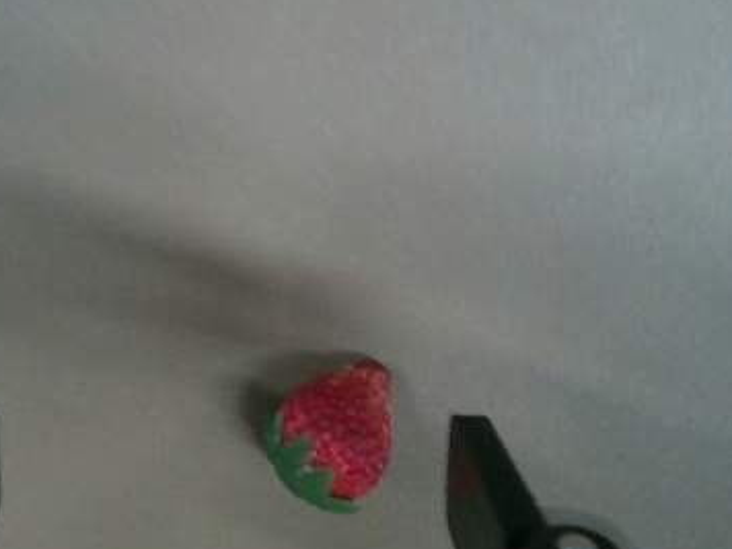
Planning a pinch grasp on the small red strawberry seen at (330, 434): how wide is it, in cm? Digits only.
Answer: 3.0
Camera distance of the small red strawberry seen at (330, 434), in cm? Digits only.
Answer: 18.7
